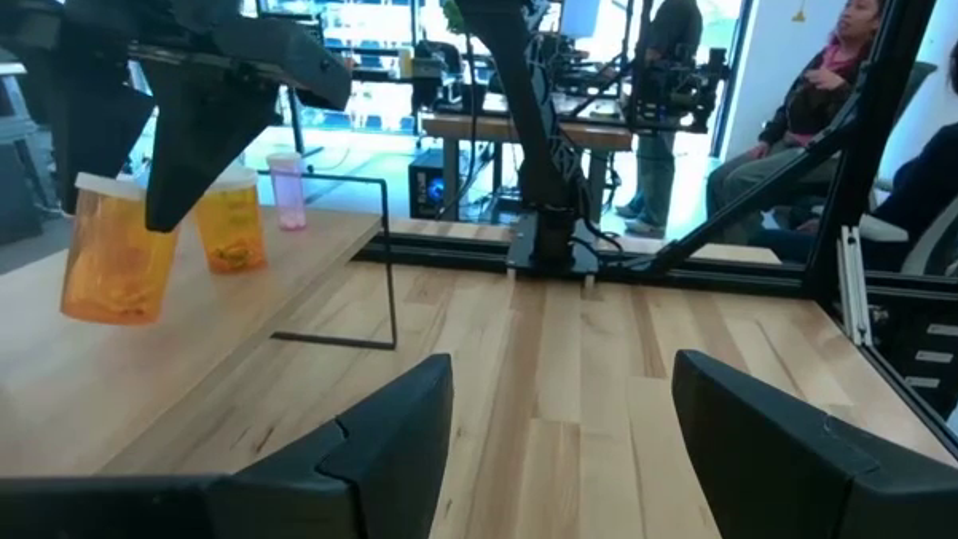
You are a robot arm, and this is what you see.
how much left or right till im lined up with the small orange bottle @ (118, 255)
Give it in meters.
left 0.198
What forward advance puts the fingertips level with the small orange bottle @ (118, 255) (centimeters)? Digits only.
13.4
